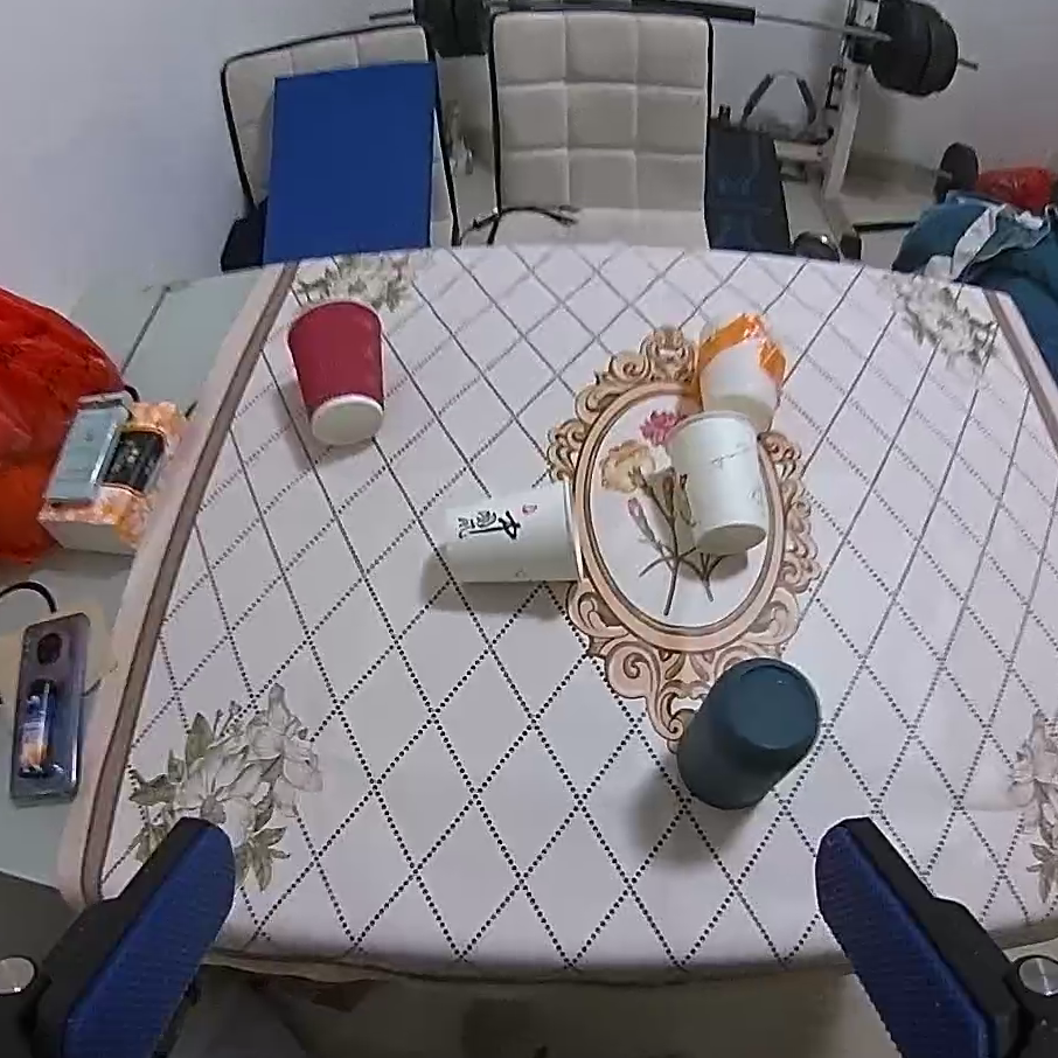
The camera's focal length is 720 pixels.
**Question:** If the image were flipped top-to-bottom, would the white cup lie to the right or left of the oval medallion?
**Answer:** left

**Question:** Which way should I push the white cup to get it closer to the oval medallion: left or right, from the camera's view?
**Answer:** right

